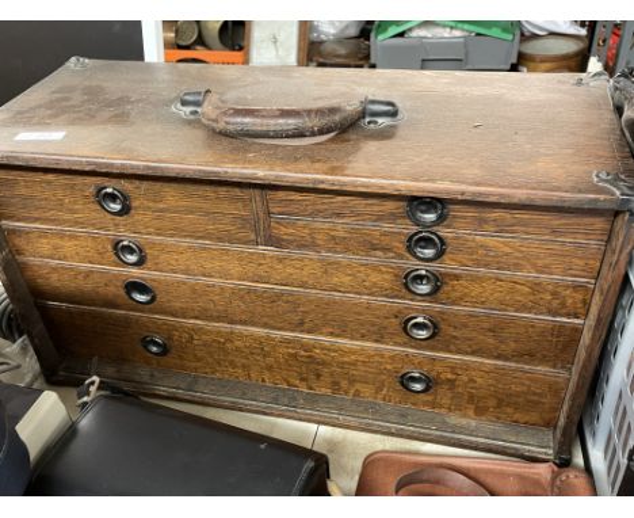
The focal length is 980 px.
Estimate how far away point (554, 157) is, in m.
0.78
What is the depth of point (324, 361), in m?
0.94
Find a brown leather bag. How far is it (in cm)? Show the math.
Pixel: (468, 476)
Edge pixels: (362, 473), (592, 484)
Size in pixels = sqrt((592 - 362)^2 + (484 - 473)^2) = 230 px
Physical size: about 21.6 cm
Distance = focal length * physical size / size in pixels = 980 * 21.6 / 230 = 92.0 cm
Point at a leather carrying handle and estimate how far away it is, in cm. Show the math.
Pixel: (285, 117)
Edge pixels: (176, 106), (398, 120)
Size in pixels = sqrt((398 - 176)^2 + (120 - 106)^2) = 222 px
Physical size: about 18.4 cm
Distance = focal length * physical size / size in pixels = 980 * 18.4 / 222 = 81.2 cm
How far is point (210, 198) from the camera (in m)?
0.83
